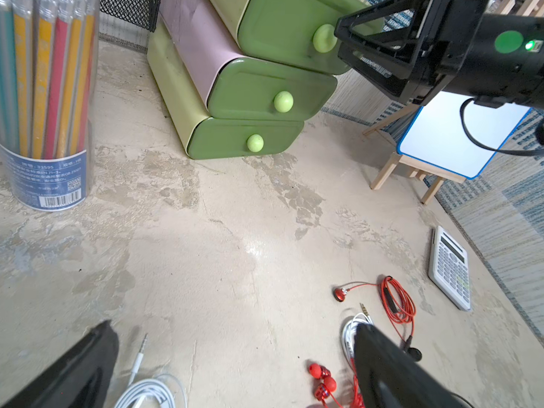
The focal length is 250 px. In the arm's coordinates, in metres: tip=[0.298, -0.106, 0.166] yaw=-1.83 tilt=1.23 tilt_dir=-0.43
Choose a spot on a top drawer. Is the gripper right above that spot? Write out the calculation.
Top drawer: pixel (273, 13)
Spot straight below the gripper: (159, 384)
Error right in the image ≈ 0.013 m
Error up in the image ≈ 0.234 m
Image right, in the arm's axes = (cos(yaw), sin(yaw)) = (cos(-1.83), sin(-1.83)) = (-0.256, -0.967)
Image up, in the arm's axes = (-sin(yaw), cos(yaw)) = (0.967, -0.256)
Move = error right · image right + error up · image up = 0.013 · (-0.256, -0.967) + 0.234 · (0.967, -0.256) = (0.223, -0.072) m
Target = tip + move = (0.298, -0.106) + (0.223, -0.072) = (0.521, -0.178) m
Distance to move = √(0.223² + (-0.072)²) = 0.234 m
Lined up (within 0.02 m)? 0.234 ≥ 0.02, so no
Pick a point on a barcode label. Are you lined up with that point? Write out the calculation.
Barcode label: pixel (48, 201)
Spot straight below the gripper: (159, 384)
Error right in the image ≈ -0.125 m
Error up in the image ≈ 0.118 m
Image right, in the arm's axes = (cos(yaw), sin(yaw)) = (cos(-1.83), sin(-1.83)) = (-0.256, -0.967)
Image up, in the arm's axes = (-sin(yaw), cos(yaw)) = (0.967, -0.256)
Move = error right · image right + error up · image up = -0.125 · (-0.256, -0.967) + 0.118 · (0.967, -0.256) = (0.146, 0.091) m
Target = tip + move = (0.298, -0.106) + (0.146, 0.091) = (0.444, -0.015) m
Distance to move = √(0.146² + 0.091²) = 0.172 m
Lined up (within 0.02 m)? 0.172 ≥ 0.02, so no
